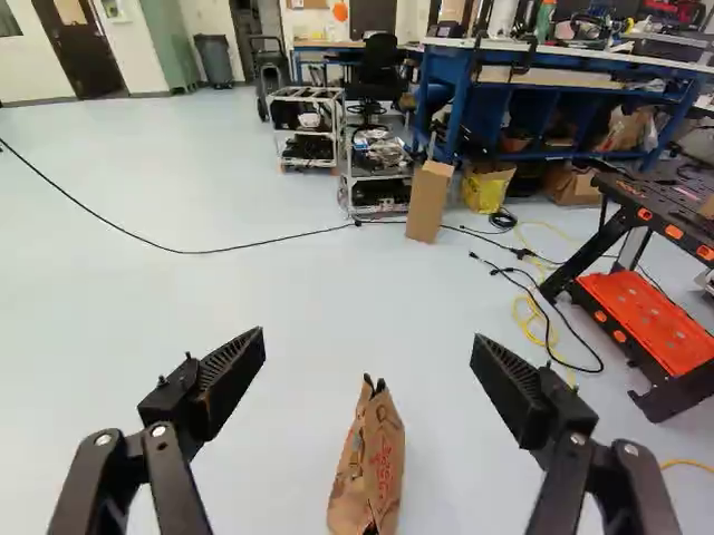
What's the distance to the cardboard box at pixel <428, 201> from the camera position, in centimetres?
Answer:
156.1 centimetres, roughly.
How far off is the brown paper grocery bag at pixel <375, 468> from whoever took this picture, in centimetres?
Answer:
The brown paper grocery bag at pixel <375, 468> sits about 60.4 centimetres away.
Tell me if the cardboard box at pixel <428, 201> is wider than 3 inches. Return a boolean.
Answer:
True
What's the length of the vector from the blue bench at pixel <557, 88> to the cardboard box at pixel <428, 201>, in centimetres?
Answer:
The distance is about 98.1 centimetres.
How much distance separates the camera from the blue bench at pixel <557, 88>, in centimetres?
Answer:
The depth is 150.2 centimetres.
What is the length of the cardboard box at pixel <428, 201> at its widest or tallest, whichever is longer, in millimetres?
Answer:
About 468 millimetres, I think.
